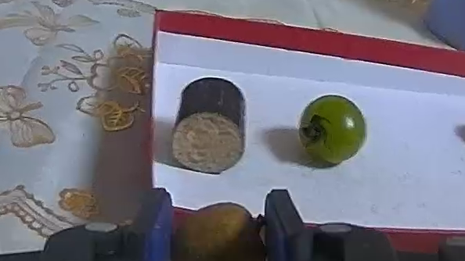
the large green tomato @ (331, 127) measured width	3.4 cm
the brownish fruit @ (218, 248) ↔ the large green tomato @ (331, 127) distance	16.4 cm
